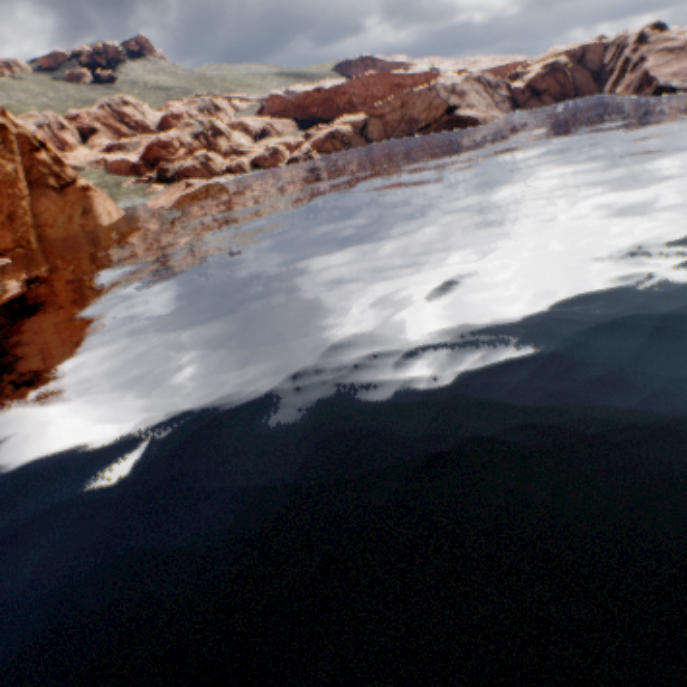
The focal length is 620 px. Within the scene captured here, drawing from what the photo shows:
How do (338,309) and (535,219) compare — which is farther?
(535,219)

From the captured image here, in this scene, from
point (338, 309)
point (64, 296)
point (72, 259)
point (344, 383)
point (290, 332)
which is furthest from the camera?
point (72, 259)

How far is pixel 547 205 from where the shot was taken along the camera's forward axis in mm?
38045

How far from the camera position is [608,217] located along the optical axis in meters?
32.8

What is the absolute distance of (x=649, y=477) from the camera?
504 inches

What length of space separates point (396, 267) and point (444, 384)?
14.0 metres

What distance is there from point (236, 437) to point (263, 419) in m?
1.07

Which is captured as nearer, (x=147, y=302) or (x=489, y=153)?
(x=147, y=302)

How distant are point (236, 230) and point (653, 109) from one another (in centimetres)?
5864

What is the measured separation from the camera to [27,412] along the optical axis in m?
22.2

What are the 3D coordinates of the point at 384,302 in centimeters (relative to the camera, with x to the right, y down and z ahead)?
(177, -177, 2648)

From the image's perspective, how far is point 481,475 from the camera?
547 inches

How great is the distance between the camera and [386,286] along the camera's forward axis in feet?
93.3

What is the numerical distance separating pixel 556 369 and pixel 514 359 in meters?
1.45

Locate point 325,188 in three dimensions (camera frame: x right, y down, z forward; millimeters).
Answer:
(-1943, -16254, 64784)

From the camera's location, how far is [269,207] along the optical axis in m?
59.3

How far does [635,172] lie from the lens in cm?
4265

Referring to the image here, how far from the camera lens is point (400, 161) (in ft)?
246

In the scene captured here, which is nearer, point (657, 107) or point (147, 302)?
point (147, 302)

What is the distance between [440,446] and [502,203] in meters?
29.6

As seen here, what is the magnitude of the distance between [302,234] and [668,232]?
77.9 ft

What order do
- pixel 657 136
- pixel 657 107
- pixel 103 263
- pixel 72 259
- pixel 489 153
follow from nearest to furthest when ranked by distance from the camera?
pixel 103 263 < pixel 72 259 < pixel 657 136 < pixel 489 153 < pixel 657 107

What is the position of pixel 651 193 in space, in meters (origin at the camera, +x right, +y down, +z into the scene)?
(17.88, -8.69, 36.08)
